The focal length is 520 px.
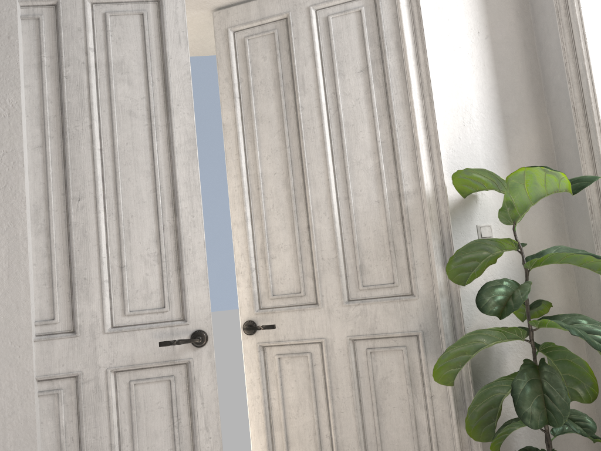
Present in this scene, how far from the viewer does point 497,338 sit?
2192 mm

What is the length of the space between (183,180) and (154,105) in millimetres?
405

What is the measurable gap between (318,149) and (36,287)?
1.52 metres

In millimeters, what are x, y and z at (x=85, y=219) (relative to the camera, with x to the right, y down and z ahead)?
(-994, -49, 2412)

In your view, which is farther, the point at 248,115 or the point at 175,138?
the point at 248,115

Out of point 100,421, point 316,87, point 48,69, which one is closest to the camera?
point 100,421

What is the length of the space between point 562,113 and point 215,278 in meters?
42.0

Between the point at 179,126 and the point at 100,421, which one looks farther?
the point at 179,126

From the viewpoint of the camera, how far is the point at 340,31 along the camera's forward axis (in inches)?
110

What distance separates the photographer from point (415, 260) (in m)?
2.56

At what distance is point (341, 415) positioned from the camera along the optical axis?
8.57ft

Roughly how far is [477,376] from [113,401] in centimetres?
169

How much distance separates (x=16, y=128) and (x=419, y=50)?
1981mm

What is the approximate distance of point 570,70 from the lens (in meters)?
2.43

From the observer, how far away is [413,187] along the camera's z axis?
8.50ft

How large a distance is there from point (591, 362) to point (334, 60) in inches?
78.2

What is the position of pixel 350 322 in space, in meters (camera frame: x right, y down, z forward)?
(0.25, 0.47, 2.63)

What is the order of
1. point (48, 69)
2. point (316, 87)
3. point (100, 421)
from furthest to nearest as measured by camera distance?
point (316, 87) > point (48, 69) > point (100, 421)

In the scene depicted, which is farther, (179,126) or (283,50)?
(283,50)

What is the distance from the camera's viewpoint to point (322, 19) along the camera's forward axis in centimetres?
283

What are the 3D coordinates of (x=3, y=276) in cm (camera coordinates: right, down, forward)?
(-133, 21, 233)

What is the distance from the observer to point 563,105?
2553 mm

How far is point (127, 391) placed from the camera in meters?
2.36
